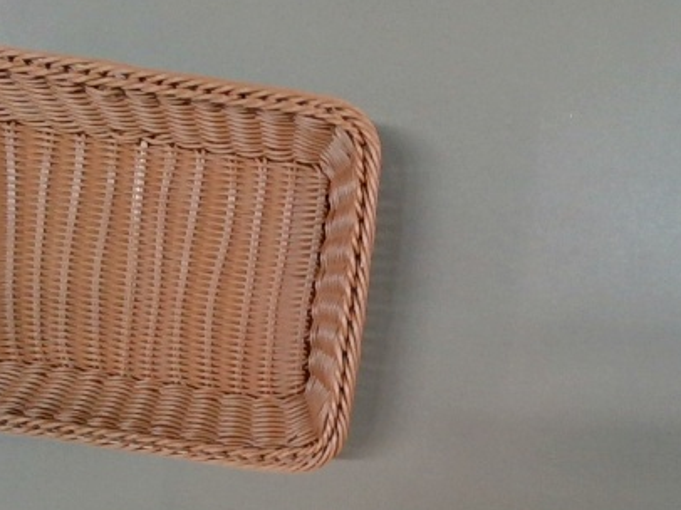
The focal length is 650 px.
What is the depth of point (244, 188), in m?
0.47
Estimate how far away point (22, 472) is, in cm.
49.8
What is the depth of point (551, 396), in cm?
49.9
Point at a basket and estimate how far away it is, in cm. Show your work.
Pixel: (337, 274)
Opposite edges: (74, 438), (128, 68)
Apparent span = sqrt((128 - 74)^2 + (438 - 68)^2) = 374 px
Actual span ≈ 24.4 cm
Depth = focal length * actual span / apparent span = 650 * 24.4 / 374 = 42.4 cm
